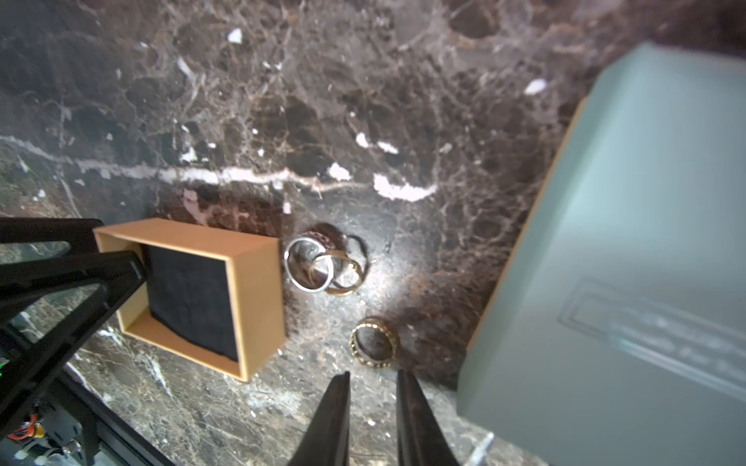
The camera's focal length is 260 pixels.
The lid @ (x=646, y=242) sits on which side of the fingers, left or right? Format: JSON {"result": "right"}
